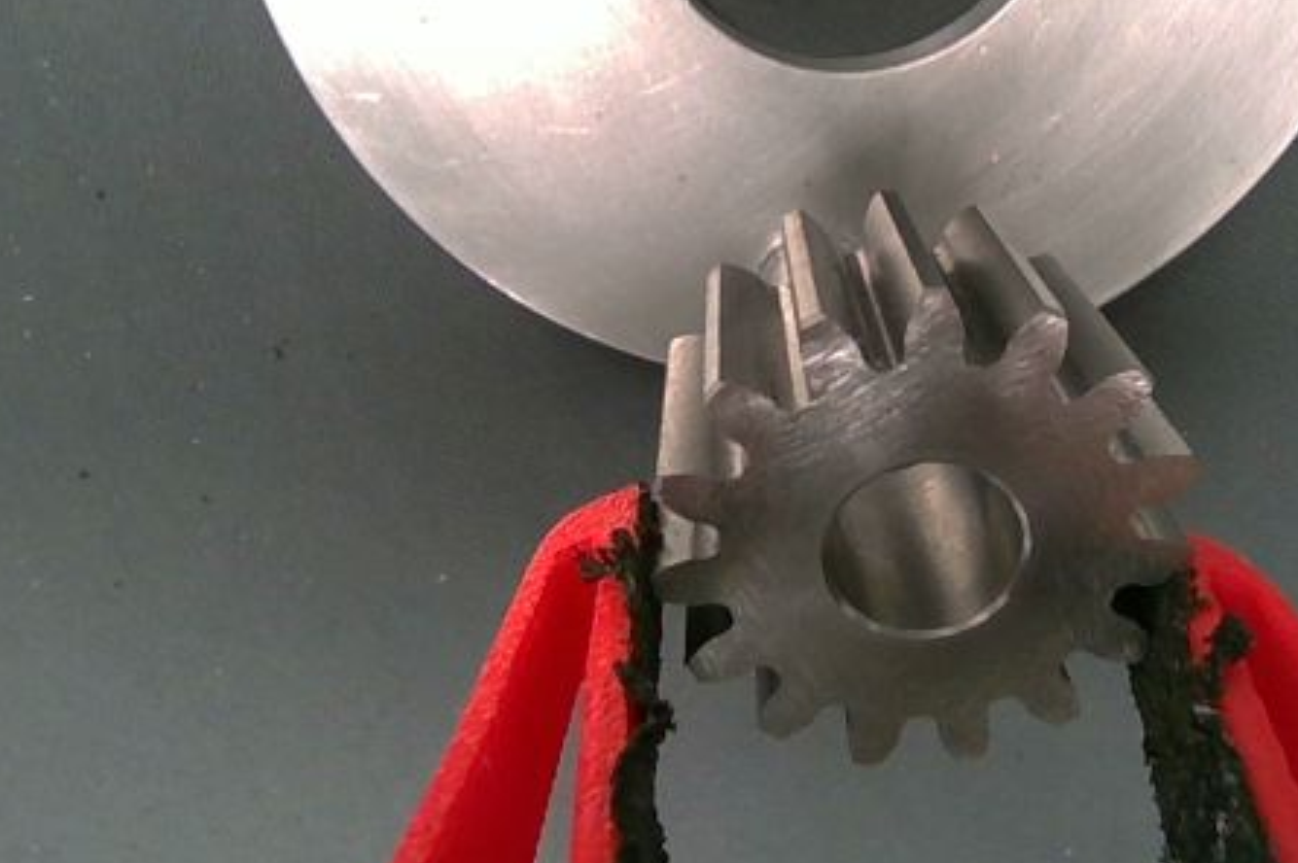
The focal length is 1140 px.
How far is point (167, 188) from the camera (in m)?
0.140
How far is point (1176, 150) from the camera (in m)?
0.144
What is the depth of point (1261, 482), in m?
0.179
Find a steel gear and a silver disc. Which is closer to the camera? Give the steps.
Steel gear: at (920, 459), depth: about 8.2 cm
Silver disc: at (485, 21), depth: about 12.9 cm
Comparison: 8.2 < 12.9
Closer to the camera: steel gear
